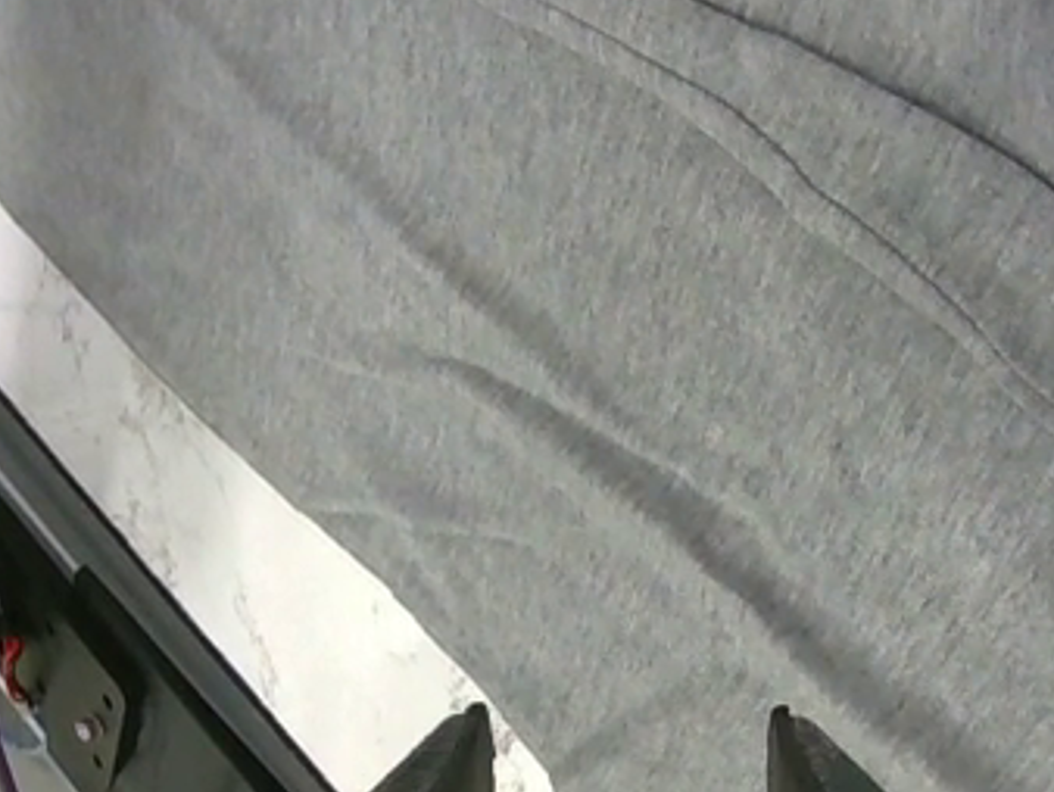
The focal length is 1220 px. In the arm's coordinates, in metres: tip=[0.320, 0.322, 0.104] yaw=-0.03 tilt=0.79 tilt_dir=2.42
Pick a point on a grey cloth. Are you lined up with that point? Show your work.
Grey cloth: at (999, 300)
Where the gripper would land if it went straight down: (945, 537)
Gap right in the image ≈ 0.007 m
Gap up in the image ≈ 0.042 m
Image right, in the arm's axes = (cos(yaw), sin(yaw)) = (cos(-0.03), sin(-0.03)) = (1.000, -0.030)
Image up, in the arm's axes = (-sin(yaw), cos(yaw)) = (0.030, 1.000)
Move = gap right · image right + gap up · image up = 0.007 · (1.000, -0.030) + 0.042 · (0.030, 1.000) = (0.008, 0.042) m
Goal = tip + move = (0.320, 0.322) + (0.008, 0.042) = (0.328, 0.364) m
Length of the move = √(0.008² + 0.042²) = 0.043 m
Lined up (within 0.02 m)? 0.043 ≥ 0.02, so no
